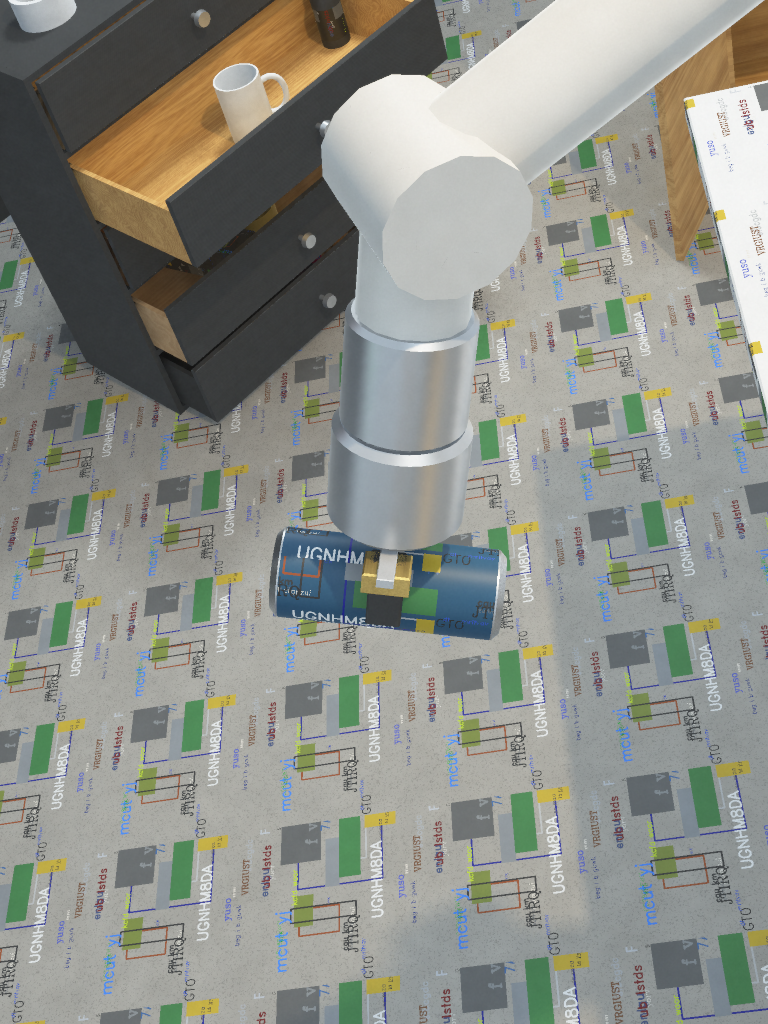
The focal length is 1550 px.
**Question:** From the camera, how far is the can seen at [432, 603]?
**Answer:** The can seen at [432, 603] sits 878 mm from the camera.

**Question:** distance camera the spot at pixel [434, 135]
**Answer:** The depth of the spot at pixel [434, 135] is 718 mm.

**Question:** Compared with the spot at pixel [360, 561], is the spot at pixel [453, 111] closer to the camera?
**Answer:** Yes.

